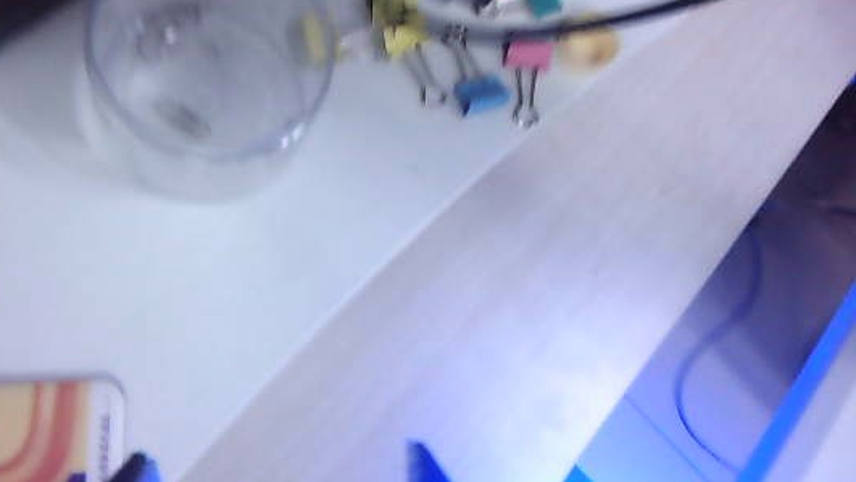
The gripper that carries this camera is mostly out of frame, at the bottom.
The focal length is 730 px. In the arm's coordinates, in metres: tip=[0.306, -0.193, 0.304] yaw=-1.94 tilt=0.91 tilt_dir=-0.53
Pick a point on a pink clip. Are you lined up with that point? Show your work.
Pink clip: at (524, 54)
Where the gripper would land if it went straight down: (204, 473)
Gap right in the image ≈ 0.150 m
Gap up in the image ≈ 0.217 m
Image right, in the arm's axes = (cos(yaw), sin(yaw)) = (cos(-1.94), sin(-1.94)) = (-0.361, -0.933)
Image up, in the arm's axes = (-sin(yaw), cos(yaw)) = (0.933, -0.361)
Move = gap right × image right + gap up × image up = 0.150 × (-0.361, -0.933) + 0.217 × (0.933, -0.361) = (0.148, -0.218) m
Goal = tip + move = (0.306, -0.193) + (0.148, -0.218) = (0.454, -0.411) m
Distance to move = √(0.148² + (-0.218)²) = 0.263 m
Lined up (within 0.02 m)? 0.263 ≥ 0.02, so no
